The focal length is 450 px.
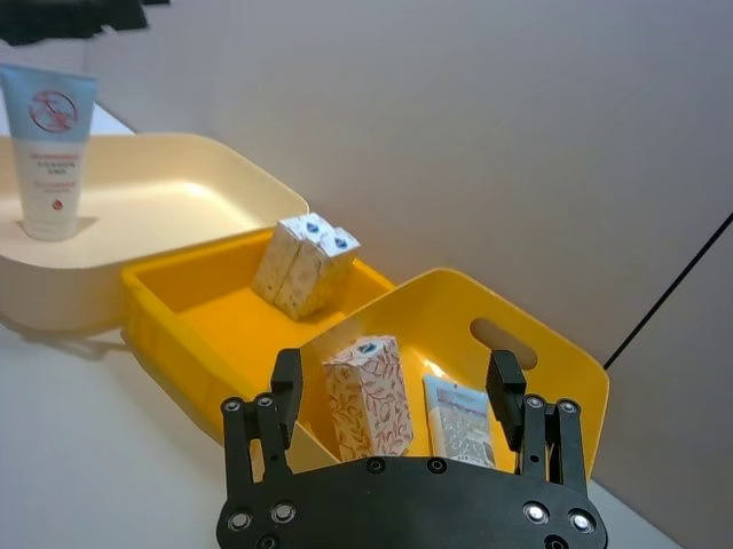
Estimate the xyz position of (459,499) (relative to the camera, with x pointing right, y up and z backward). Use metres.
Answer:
(0.023, -0.056, -0.111)

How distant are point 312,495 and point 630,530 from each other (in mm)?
460

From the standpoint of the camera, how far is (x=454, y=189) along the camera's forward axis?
484 millimetres

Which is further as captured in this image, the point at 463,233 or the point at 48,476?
the point at 463,233

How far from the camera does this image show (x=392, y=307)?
43.2cm

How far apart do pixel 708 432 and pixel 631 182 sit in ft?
0.778

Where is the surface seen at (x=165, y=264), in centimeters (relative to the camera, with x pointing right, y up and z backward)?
(-18.2, 0.9, -40.3)

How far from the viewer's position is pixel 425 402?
0.475 m

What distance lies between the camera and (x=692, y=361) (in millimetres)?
396

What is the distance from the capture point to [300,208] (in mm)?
598

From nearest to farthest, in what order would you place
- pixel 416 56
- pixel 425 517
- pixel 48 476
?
pixel 425 517, pixel 48 476, pixel 416 56

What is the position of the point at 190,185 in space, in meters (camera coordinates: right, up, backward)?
(-0.264, 0.132, -0.667)

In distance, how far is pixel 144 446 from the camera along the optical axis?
338 mm

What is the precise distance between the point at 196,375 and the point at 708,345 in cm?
43.2

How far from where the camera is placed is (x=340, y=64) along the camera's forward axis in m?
0.523

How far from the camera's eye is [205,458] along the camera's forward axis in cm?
34.6

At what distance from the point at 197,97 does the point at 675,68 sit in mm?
605

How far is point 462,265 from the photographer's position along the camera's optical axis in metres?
0.503

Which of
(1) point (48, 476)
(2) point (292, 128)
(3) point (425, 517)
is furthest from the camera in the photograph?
(2) point (292, 128)

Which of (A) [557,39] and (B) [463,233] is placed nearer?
(A) [557,39]

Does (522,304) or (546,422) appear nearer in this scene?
(546,422)

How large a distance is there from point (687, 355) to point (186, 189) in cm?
64.3

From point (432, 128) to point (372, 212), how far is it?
124mm
